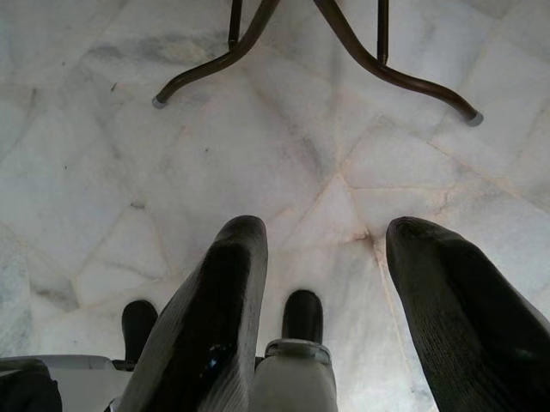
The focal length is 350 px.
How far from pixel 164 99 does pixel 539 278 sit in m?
0.798

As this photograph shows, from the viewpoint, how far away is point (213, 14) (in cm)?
80.7

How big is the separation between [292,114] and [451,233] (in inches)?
26.36

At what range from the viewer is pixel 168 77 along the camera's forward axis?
0.782 m

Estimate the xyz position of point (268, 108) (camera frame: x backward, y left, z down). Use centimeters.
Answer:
(-73.0, 1.2, -19.8)

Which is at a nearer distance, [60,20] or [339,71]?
[339,71]

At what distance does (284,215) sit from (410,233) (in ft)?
1.942

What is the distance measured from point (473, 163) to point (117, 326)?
0.761 metres

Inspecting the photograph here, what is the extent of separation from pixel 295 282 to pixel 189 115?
0.420 m

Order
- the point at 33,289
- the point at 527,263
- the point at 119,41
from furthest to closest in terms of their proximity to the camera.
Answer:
the point at 119,41
the point at 33,289
the point at 527,263

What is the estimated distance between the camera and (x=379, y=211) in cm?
66.0

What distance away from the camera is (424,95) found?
0.694m

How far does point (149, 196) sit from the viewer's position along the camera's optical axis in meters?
0.723

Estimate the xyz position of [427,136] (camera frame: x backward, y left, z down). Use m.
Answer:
(-0.677, -0.302, -0.128)

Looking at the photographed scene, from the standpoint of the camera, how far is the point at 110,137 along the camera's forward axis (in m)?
0.766

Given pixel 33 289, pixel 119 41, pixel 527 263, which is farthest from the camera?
pixel 119 41

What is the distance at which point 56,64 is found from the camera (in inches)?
33.22

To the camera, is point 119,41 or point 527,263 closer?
point 527,263

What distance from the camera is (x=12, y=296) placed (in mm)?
720

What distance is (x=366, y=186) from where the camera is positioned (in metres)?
0.672

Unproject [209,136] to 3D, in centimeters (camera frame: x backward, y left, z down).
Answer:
(-73.5, 13.8, -14.0)

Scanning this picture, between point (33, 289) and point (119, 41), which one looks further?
point (119, 41)

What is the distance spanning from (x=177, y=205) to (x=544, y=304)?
70.2cm
